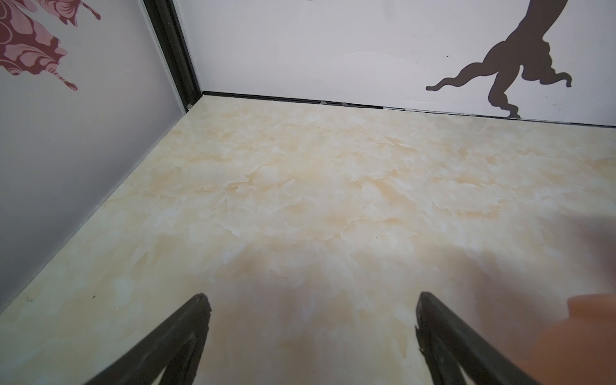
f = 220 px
Q: Who is nearer to the camera, pixel (480, 324) or pixel (558, 148)?
A: Pixel (480, 324).
Q: In this photo, does pixel (112, 164) lie less than 12 centimeters from the point the shot was taken from?
A: No.
Q: Please report the distance between the lens and pixel (528, 238).
A: About 23 centimeters.
